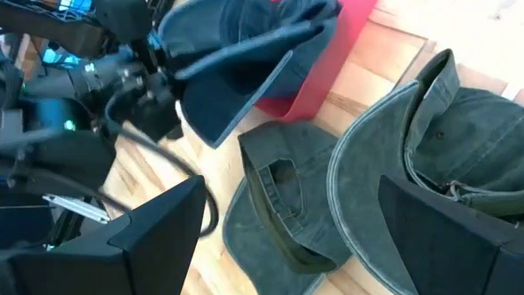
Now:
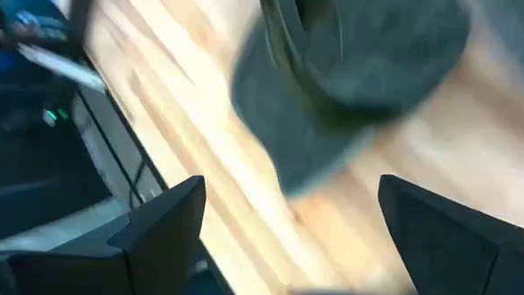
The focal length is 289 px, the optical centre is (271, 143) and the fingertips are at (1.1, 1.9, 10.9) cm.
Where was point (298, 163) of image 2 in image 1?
[278, 293]
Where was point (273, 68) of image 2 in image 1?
[254, 213]
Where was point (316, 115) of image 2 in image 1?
[289, 256]
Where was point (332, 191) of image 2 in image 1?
out of view
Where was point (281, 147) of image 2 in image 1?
[263, 279]
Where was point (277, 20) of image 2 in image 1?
[256, 179]
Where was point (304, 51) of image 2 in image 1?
[277, 203]
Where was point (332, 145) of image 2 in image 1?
[300, 282]
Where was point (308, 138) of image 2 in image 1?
[283, 274]
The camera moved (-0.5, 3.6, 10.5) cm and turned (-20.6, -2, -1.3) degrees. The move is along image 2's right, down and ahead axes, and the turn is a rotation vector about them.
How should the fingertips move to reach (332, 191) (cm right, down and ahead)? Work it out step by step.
Match in image 1: out of view, so can't triangulate
Estimated depth ≈ 30.3 cm
Right of the camera = (x - centre x) × depth / focal length = (332 - 271) × 30.3 / 289 = 6.4 cm
Down from the camera = (y - centre y) × depth / focal length = (191 - 143) × 30.3 / 289 = 5.0 cm
Offset = (right, down, depth) - fingertips = (6.4, 5.0, 30.3) - (1.1, 1.9, 10.9) = (5.3, 3.1, 19.4) cm
Would closing now pinch that exact spot? no
